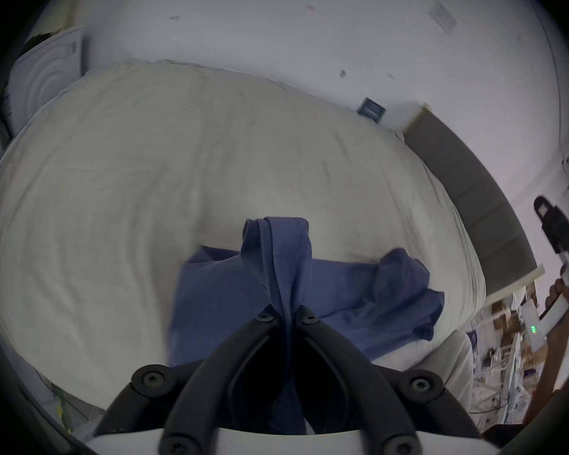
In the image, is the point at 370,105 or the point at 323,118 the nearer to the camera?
the point at 323,118

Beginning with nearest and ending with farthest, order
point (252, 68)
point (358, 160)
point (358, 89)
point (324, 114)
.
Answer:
point (358, 160), point (324, 114), point (252, 68), point (358, 89)

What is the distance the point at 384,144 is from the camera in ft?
2.366

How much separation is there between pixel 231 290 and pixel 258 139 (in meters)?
0.299

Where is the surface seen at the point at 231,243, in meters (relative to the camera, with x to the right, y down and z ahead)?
(-0.068, 0.021, 0.232)

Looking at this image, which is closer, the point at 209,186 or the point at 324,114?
the point at 209,186

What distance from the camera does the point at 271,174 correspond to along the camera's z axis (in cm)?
32.0

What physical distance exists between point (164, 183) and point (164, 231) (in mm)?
78

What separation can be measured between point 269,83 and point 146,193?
0.708 metres

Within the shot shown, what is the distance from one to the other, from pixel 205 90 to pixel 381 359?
2.428ft

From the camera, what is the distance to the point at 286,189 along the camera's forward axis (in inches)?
12.45

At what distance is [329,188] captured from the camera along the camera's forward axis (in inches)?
14.49

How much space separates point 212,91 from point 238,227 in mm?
445

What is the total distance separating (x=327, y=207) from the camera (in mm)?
338

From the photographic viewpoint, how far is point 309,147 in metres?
0.420

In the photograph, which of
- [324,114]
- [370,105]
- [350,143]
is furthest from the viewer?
[370,105]

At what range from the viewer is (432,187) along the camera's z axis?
692 mm

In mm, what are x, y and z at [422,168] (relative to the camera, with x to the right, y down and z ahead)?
(733, -312, 775)

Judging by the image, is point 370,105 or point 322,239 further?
point 370,105

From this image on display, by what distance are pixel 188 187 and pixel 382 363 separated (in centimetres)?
41.8

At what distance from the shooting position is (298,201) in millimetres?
314

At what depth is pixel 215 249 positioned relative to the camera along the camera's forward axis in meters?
0.219

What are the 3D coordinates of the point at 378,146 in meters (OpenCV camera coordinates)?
(0.384, -0.331, 0.651)
